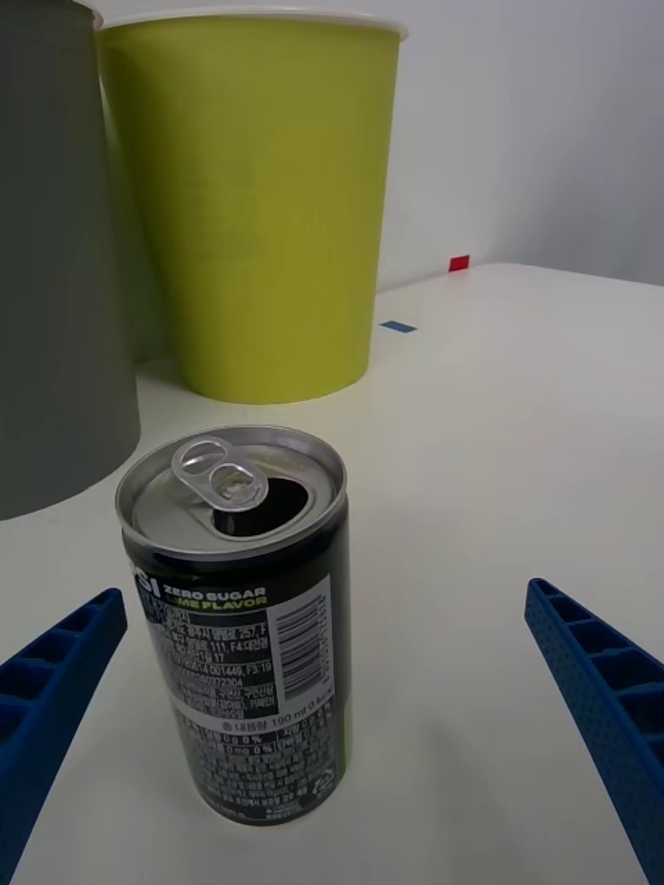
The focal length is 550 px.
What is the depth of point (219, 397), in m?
0.41
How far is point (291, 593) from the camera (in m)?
0.11
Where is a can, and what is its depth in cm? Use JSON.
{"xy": [241, 570], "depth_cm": 10.4}
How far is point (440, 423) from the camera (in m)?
0.37
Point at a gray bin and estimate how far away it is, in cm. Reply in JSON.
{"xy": [68, 389], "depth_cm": 28.6}
